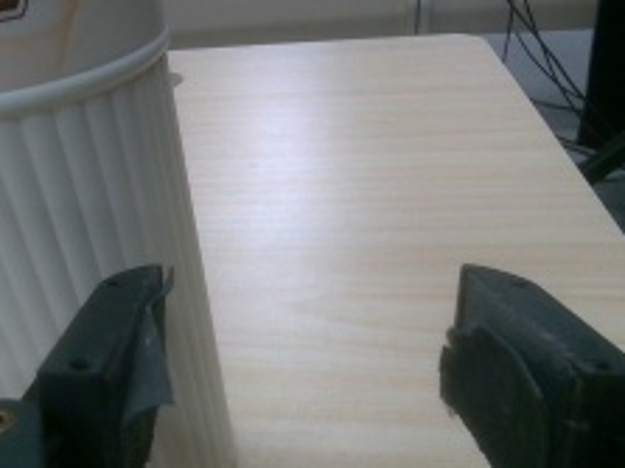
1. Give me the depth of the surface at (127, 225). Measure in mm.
94
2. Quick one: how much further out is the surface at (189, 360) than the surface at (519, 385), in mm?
40
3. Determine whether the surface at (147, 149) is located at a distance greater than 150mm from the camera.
no
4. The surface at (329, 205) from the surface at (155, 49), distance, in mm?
189
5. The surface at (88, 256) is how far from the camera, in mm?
92
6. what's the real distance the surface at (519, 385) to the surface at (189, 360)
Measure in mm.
66
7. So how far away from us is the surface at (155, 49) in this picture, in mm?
109
